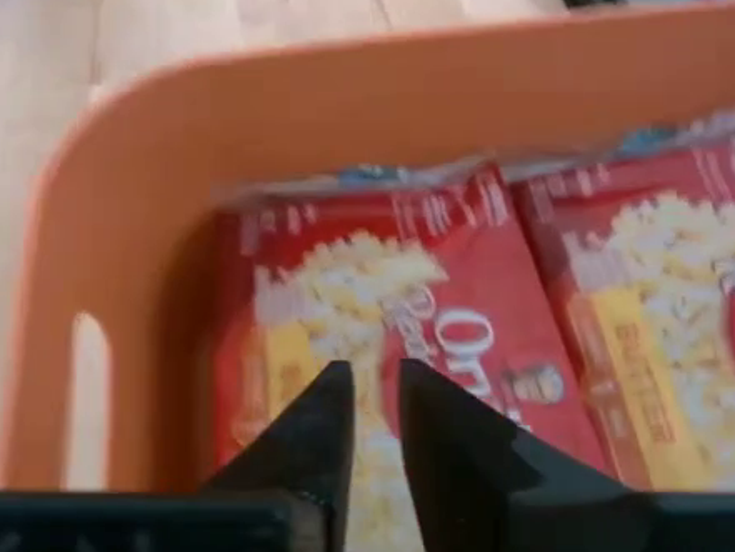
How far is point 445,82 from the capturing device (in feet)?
0.566

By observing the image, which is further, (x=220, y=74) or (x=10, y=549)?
(x=220, y=74)

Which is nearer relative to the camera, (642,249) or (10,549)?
(10,549)

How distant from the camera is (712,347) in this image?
16.2 centimetres

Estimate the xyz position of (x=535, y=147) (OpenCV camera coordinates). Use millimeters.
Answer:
(58, -45, 196)

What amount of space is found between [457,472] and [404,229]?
0.114 m

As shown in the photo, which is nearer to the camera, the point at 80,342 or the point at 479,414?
the point at 479,414

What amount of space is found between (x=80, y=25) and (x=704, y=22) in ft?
1.087

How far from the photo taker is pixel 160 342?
18.0 cm

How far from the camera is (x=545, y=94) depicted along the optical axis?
18.2cm

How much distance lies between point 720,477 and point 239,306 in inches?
5.39

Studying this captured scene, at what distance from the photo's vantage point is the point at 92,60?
12.32 inches

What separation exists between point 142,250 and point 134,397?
1.81 inches

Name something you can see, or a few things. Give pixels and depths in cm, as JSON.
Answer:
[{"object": "red popcorn bag", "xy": [392, 342], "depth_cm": 15.6}]

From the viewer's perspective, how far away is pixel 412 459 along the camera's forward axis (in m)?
0.092

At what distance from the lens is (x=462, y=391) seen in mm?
89

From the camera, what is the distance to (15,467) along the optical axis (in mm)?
102

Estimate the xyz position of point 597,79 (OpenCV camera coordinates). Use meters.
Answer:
(0.073, -0.063, 0.182)
